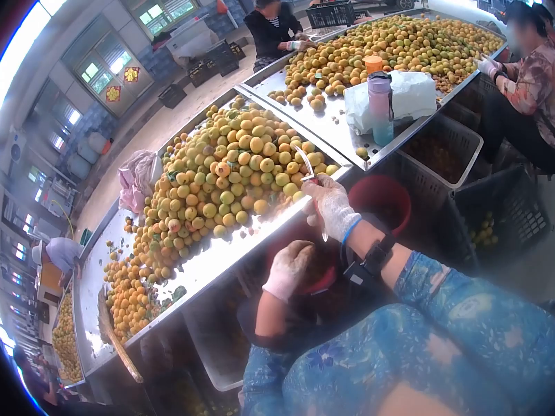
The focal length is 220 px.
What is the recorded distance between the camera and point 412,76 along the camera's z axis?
48.8 centimetres

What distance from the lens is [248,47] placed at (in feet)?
9.195

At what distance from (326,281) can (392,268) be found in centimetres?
57.1

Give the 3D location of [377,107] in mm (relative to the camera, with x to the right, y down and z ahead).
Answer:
(279, -290, 517)

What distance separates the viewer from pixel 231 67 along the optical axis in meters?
2.556

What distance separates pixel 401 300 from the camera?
0.289 meters

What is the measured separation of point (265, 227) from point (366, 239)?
0.387 m

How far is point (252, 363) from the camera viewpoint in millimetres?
296

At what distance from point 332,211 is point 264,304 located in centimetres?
19.7

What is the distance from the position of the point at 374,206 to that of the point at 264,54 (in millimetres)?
1437

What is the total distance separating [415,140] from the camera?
3.080 ft

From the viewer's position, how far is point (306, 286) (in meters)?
0.793

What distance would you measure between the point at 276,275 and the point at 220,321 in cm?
65.3

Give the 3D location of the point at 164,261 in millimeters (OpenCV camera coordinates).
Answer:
(-447, 208, 744)

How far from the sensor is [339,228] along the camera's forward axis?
351 millimetres

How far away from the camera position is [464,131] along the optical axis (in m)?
0.661

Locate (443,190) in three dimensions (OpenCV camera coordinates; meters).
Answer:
(0.633, -0.068, 0.643)
